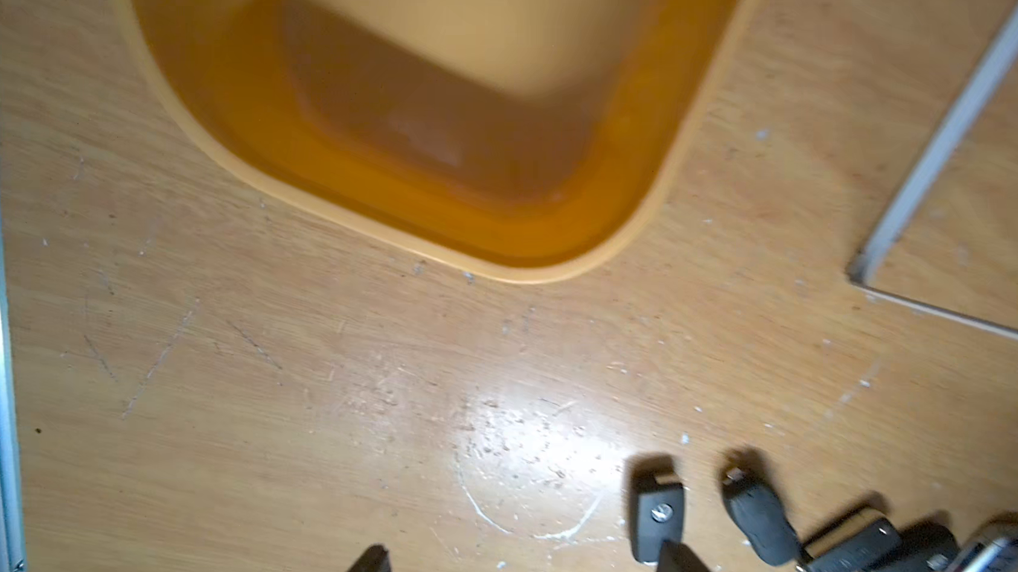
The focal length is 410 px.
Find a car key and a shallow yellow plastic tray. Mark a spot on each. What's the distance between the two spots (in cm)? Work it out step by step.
Car key: at (752, 501), depth ~ 26.2 cm
Shallow yellow plastic tray: at (465, 109), depth ~ 18.1 cm
Offset in the image plane ~ 26.1 cm
Depth offset = 26.2 - 18.1 = 8.1 cm
Total distance = sqrt(offset in the image plane**2 + depth offset**2) = sqrt(26.1**2 + 8.1**2) = 27.3 cm
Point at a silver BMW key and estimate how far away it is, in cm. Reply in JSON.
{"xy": [993, 542], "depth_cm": 31.0}
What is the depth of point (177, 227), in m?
0.19
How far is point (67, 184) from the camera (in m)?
0.18
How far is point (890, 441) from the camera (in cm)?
27.9
